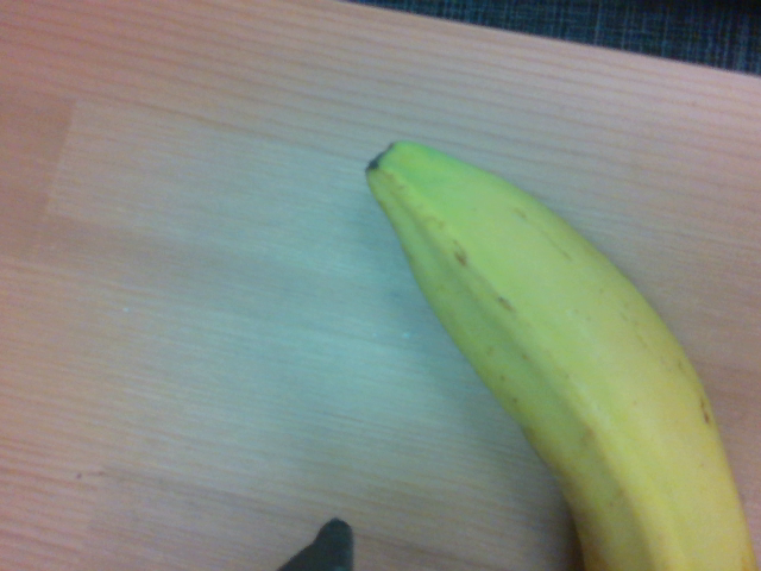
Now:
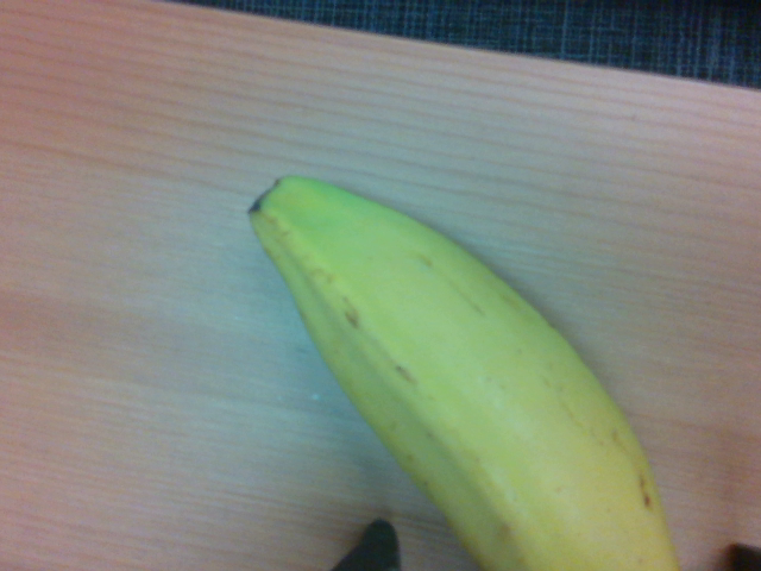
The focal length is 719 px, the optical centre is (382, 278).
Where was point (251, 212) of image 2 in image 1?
[368, 170]
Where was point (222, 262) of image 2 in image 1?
[328, 216]
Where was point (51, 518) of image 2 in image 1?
[173, 430]
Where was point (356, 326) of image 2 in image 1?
[464, 264]
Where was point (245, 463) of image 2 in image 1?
[343, 389]
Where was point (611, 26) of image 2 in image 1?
[642, 29]
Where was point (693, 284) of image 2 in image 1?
[742, 249]
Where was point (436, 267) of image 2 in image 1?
[531, 219]
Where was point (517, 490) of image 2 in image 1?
[600, 401]
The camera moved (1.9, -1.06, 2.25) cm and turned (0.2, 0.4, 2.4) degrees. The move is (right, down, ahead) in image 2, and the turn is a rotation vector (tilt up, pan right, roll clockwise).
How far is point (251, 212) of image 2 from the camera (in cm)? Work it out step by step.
In image 1: (368, 170)
Lens distortion: small
Without the rotation = (368, 170) rotated by (-0.2, -0.4, -2.4) degrees = (359, 173)
Shift in x = 359 - 251 = 108 px
Pixels from centre = 359 - 382 = -23 px
Depth = (focal length * move right - pixels from centre * move ahead) / shift = (719 * 1.9 - (-23) * 2.25) / 108 = (1366.1 - (-51.75)) / 108 = 1417.85 / 108 = 13.1 cm
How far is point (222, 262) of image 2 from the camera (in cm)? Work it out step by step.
In image 1: (328, 216)
Lens distortion: small
Without the rotation = (328, 216) rotated by (-0.2, -0.4, -2.4) degrees = (320, 221)
Shift in x = 320 - 222 = 98 px
Pixels from centre = 320 - 382 = -62 px
Depth = (focal length * move right - pixels from centre * move ahead) / shift = (719 * 1.9 - (-62) * 2.25) / 98 = (1366.1 - (-139.5)) / 98 = 1505.6 / 98 = 15.4 cm
